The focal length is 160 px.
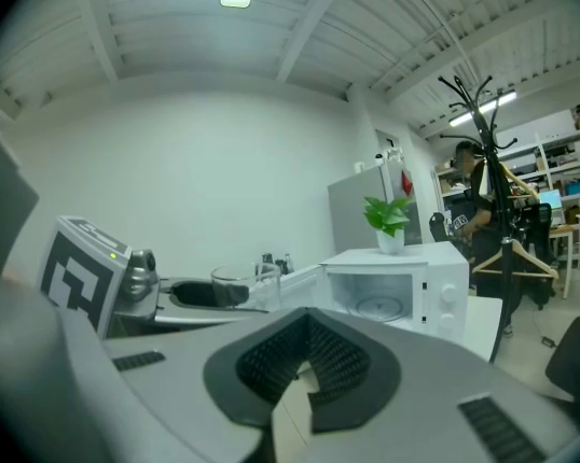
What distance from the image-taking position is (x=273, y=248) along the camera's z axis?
1158mm

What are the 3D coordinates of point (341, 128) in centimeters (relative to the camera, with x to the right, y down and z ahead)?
(52.6, -109.7, 148.9)

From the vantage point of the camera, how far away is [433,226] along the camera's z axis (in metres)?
1.78

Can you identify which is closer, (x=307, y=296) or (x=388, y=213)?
(x=388, y=213)

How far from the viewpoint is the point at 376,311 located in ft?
1.64

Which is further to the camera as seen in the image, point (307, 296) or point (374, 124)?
point (374, 124)

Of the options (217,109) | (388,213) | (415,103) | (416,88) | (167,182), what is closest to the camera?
(388,213)

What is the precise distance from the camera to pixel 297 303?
468mm

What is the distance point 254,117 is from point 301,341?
1.50 m

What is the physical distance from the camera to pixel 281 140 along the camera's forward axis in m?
1.24

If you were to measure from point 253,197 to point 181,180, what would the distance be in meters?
0.51

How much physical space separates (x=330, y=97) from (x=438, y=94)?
70.41 inches

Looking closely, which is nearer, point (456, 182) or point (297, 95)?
point (297, 95)

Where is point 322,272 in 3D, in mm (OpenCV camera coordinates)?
(110, 142, 537)

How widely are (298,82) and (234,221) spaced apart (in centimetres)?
160.0

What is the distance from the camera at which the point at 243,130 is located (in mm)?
1127

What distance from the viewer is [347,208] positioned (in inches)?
44.42

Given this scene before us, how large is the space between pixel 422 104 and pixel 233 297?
131.42 inches

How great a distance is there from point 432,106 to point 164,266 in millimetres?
3907

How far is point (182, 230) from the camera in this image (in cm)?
95.6

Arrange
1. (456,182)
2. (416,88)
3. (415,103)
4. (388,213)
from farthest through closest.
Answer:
(456,182) → (415,103) → (416,88) → (388,213)

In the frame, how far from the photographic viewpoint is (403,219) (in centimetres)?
37.0

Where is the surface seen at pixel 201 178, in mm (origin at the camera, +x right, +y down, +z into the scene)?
(-605, -351, 1012)
